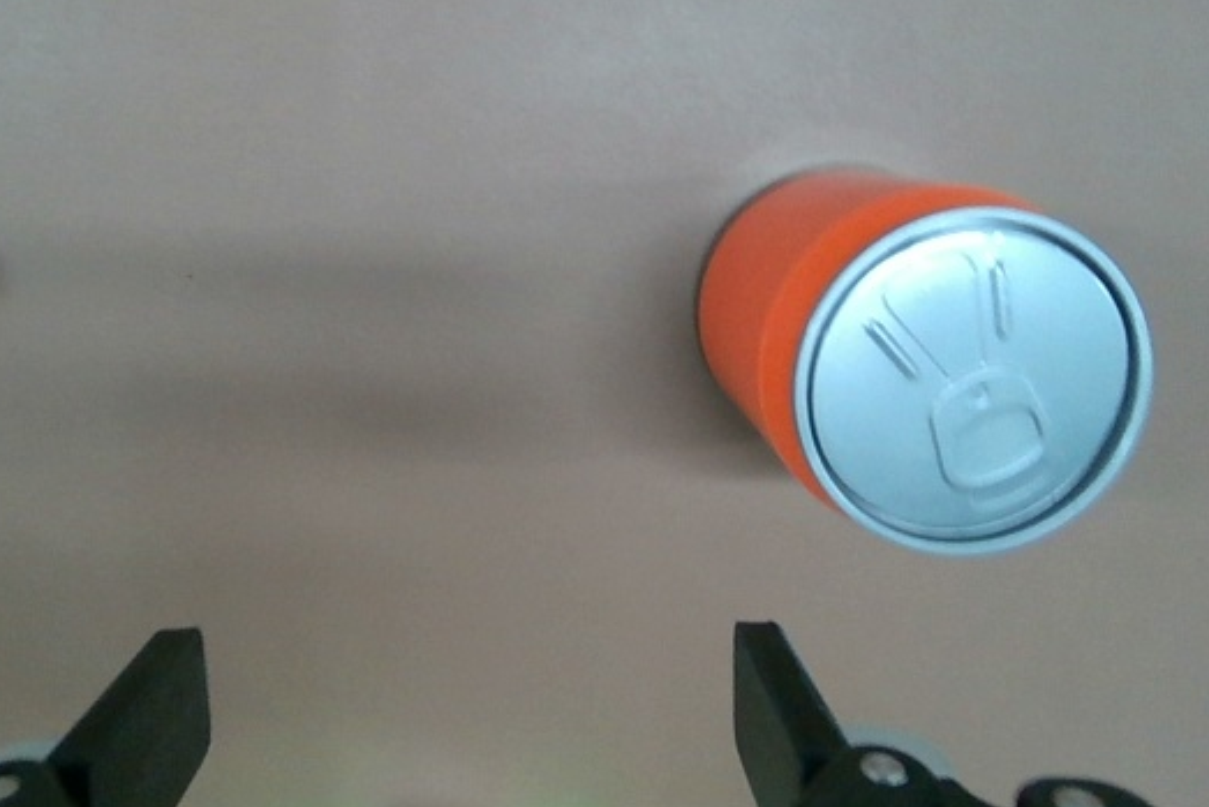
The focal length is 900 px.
the orange can at (932, 348) real-world length - 25 cm.
the orange can at (932, 348) width across - 16 cm.
